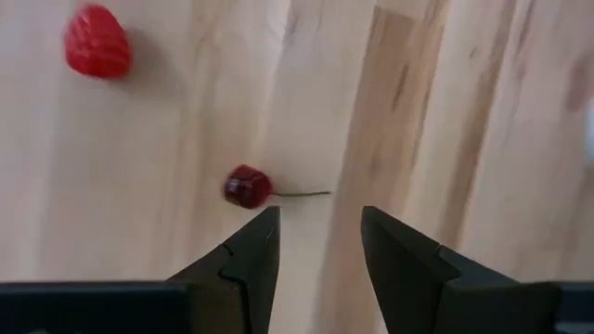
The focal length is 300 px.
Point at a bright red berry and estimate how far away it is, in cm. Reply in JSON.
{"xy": [97, 46], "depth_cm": 11.3}
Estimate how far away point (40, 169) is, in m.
0.125
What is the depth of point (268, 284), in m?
0.082
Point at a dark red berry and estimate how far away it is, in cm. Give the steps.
Pixel: (248, 185)
Edge pixels: (228, 178), (267, 197)
Span in the image = sqrt((267 - 228)**2 + (197 - 178)**2) = 43 px
True span ~ 2.0 cm
Distance from the camera = focal length * true span / span in the image = 300 * 2.0 / 43 = 14.0 cm
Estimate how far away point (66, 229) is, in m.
0.130
